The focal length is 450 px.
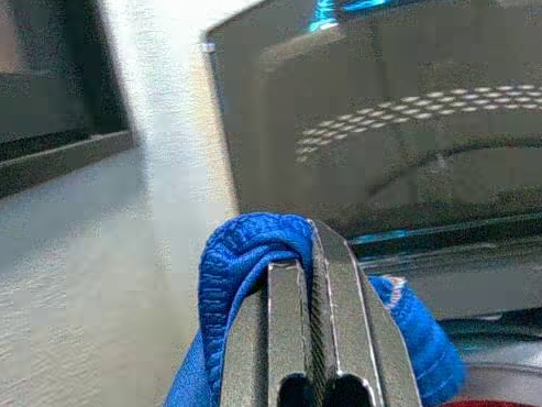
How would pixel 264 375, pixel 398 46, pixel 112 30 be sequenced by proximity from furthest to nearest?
pixel 112 30, pixel 398 46, pixel 264 375

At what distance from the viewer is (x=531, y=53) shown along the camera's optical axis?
44.3cm

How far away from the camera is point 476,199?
488 mm

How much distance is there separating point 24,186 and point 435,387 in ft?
1.372

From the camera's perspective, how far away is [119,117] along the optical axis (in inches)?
24.34

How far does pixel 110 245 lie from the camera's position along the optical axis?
1.850 ft

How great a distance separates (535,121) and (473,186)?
0.284 ft

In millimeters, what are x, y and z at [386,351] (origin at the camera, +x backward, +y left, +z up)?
(-74, -18, -24)

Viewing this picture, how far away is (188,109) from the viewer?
645mm

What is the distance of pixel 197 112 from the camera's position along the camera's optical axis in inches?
25.46

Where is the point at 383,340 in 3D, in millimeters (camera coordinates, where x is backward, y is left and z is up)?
(-75, -18, -22)

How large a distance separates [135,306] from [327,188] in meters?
0.310

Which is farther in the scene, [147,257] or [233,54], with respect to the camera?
[147,257]

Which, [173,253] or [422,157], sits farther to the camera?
[173,253]

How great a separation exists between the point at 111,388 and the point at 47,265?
17.8 centimetres

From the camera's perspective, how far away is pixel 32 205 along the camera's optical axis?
423 millimetres

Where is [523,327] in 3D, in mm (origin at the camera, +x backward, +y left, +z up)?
(-465, -252, -123)

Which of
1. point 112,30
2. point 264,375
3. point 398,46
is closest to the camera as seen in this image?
point 264,375

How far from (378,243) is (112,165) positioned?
0.355 metres

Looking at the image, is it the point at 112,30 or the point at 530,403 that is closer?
the point at 530,403

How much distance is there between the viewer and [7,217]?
38.6cm

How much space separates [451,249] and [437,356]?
1.317ft

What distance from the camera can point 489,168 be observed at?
1.569ft
